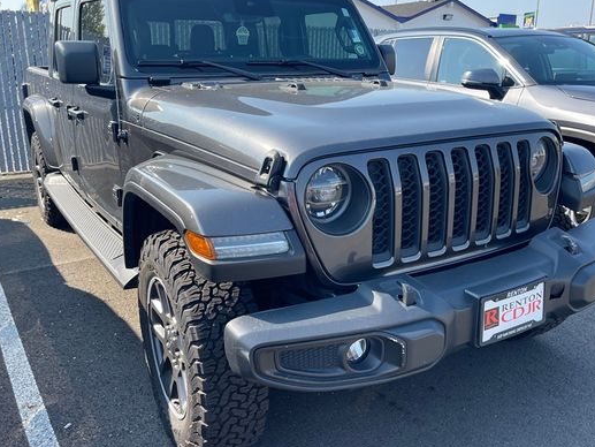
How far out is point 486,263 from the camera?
2.44 m

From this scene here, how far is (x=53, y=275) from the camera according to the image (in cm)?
458

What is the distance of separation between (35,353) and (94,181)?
1204 mm

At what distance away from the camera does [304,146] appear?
81.0 inches

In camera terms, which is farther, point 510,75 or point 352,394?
point 510,75

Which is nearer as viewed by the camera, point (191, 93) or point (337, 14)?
point (191, 93)

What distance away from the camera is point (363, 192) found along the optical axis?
2.14 metres

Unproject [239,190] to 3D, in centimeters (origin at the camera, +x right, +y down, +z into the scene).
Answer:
(-21, -12, 215)

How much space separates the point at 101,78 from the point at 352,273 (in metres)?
2.09

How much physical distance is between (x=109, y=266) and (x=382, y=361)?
5.62 feet

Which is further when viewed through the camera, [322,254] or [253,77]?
[253,77]

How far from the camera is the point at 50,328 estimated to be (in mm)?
3689

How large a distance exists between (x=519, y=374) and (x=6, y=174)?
759 centimetres

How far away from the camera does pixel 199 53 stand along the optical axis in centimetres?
329

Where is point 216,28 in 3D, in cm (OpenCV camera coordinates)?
(-46, -113, 337)

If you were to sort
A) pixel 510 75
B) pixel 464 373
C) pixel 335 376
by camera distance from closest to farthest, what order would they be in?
1. pixel 335 376
2. pixel 464 373
3. pixel 510 75

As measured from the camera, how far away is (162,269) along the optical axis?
2341 millimetres

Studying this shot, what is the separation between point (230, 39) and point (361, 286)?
192cm

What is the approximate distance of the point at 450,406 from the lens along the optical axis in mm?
2884

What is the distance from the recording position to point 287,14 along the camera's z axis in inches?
144

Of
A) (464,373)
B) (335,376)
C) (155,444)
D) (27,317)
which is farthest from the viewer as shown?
(27,317)

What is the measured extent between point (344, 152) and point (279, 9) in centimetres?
190

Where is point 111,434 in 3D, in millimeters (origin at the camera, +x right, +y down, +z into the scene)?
(-840, 951, 2679)
